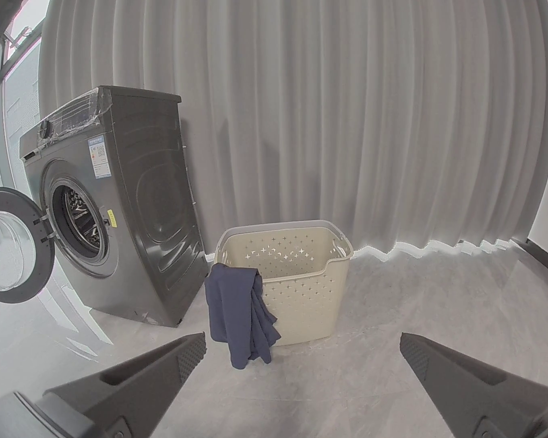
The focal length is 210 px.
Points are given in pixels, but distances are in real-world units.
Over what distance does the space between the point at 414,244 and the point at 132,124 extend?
1.430 m

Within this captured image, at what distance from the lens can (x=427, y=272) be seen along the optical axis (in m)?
0.891

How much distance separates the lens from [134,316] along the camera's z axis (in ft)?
2.396

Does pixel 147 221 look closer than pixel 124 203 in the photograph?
No

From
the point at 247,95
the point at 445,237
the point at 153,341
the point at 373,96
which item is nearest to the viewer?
the point at 153,341

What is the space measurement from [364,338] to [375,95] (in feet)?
3.246

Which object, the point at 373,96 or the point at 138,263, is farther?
the point at 373,96

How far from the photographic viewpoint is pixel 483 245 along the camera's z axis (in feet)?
3.240

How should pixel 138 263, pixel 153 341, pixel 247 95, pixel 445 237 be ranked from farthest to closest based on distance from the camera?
pixel 445 237
pixel 247 95
pixel 153 341
pixel 138 263

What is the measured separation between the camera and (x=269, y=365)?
580mm

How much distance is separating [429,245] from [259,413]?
4.210 feet

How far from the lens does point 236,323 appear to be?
1.645 feet

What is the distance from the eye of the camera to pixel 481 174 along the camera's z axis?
81.5 cm

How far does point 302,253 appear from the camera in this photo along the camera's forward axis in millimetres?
770

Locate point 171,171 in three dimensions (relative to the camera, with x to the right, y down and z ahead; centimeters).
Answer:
(-38.6, -18.2, 74.7)

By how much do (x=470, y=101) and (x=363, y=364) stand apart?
4.174 ft

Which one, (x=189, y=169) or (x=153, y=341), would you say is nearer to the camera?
(x=153, y=341)

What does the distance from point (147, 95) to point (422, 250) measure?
1526 mm

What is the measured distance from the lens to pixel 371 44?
26.58 inches

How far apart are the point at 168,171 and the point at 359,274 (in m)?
0.957

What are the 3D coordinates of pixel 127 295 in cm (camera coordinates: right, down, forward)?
(-56.3, 28.0, 67.6)

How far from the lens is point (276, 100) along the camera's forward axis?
33.28 inches

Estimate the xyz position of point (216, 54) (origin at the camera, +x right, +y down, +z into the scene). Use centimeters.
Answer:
(-27.7, -74.5, 80.2)
